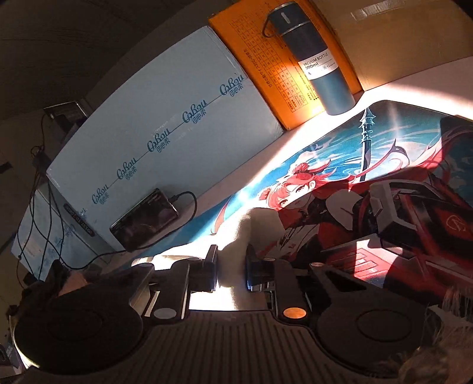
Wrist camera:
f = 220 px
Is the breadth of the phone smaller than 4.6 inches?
Yes
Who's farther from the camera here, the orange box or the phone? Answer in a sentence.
Between the orange box and the phone, the one lying at greater depth is the phone.
